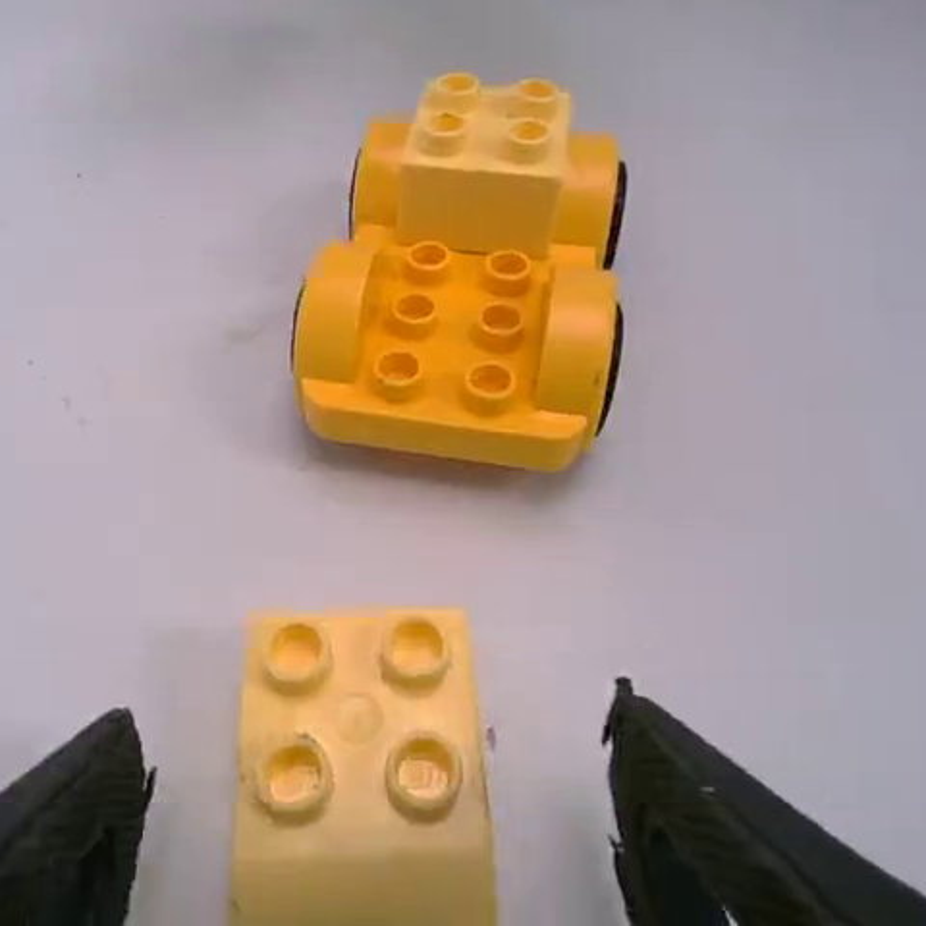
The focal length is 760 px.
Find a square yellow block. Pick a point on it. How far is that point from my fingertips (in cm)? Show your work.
Where the fingertips would meet: pixel (375, 743), depth ≈ 9.5 cm
Square yellow block: pixel (363, 849), depth ≈ 9.0 cm
Forward = object depth - fingertip depth = 9.0 - 9.5 = -0.5 cm
Right of the fingertips ≈ -0.1 cm
Down from the fingertips ≈ 1.1 cm
Distance = √(forward² + right² + down²) = √((-0.5)² + (-0.1)² + 1.1²) = 1.2 cm
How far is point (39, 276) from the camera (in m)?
0.19
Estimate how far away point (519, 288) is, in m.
0.15
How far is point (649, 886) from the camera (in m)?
0.08
